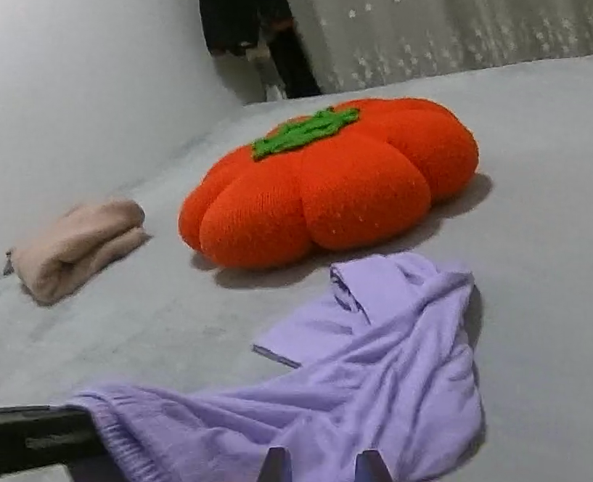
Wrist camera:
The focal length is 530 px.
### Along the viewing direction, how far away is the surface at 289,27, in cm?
260.9cm

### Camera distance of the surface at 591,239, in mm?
421mm

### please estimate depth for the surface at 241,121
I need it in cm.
178.6cm

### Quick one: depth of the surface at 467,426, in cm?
27.1cm

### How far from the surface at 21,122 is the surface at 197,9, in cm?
116.0cm

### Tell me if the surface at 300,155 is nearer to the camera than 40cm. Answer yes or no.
no

